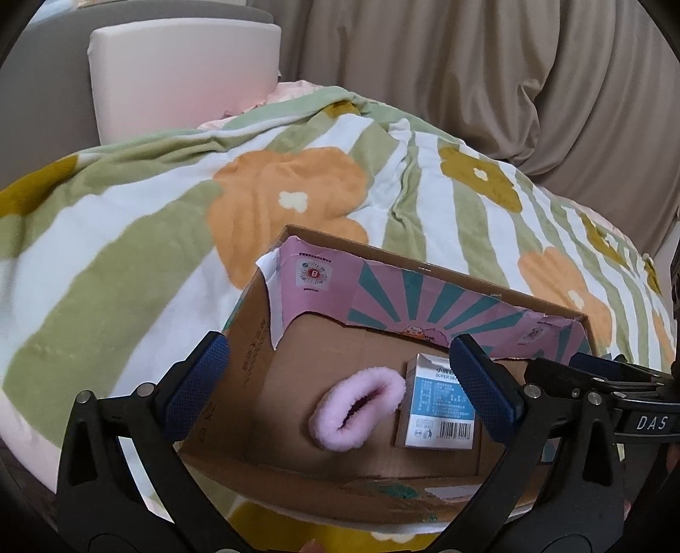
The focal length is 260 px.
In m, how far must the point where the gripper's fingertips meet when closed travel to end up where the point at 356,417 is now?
0.080

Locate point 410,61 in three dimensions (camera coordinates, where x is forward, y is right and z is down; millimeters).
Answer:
(689, 244, -684)

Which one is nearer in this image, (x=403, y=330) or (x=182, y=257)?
(x=182, y=257)

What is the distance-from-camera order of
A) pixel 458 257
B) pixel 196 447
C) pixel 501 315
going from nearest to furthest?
1. pixel 196 447
2. pixel 501 315
3. pixel 458 257

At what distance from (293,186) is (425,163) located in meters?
0.379

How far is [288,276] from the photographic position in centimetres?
20.3

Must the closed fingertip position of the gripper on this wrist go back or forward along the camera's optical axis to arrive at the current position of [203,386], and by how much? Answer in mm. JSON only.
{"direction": "back", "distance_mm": 51}

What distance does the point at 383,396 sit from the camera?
16.9 centimetres

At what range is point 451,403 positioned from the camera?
0.186 m

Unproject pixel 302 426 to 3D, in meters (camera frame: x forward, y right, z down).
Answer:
(0.178, -0.030, 0.134)

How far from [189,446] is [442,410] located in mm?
189

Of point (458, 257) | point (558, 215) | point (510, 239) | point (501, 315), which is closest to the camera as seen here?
point (501, 315)

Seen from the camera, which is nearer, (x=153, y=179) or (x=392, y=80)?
(x=153, y=179)

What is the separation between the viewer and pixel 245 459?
0.481 ft

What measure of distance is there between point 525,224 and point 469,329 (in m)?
0.426

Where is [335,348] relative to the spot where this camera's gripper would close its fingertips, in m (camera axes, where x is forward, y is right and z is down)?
(0.104, -0.004, 0.048)

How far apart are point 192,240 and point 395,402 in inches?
8.59

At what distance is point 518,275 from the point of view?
359 millimetres

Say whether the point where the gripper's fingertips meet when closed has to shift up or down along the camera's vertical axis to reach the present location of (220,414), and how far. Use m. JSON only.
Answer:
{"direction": "down", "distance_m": 0.056}

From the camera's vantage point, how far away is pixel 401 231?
1.233 ft

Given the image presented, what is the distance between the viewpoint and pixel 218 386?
0.119 meters

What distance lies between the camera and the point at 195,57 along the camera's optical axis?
1.316ft

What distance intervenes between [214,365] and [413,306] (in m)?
0.168

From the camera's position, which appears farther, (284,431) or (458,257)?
(458,257)

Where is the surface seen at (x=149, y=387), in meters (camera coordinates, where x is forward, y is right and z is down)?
(0.061, -0.063, 0.042)

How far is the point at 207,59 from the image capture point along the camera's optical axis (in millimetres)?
437

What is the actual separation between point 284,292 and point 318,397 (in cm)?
9.4
